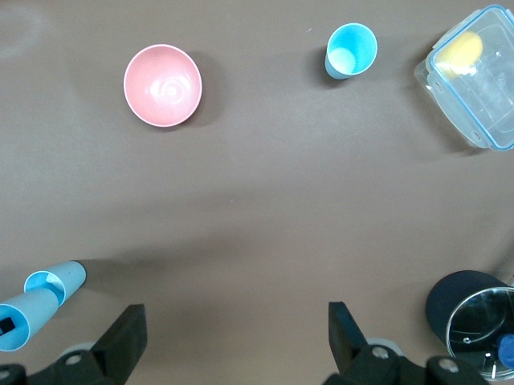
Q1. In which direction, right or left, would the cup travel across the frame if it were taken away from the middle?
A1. right

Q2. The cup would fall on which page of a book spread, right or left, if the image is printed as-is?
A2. right

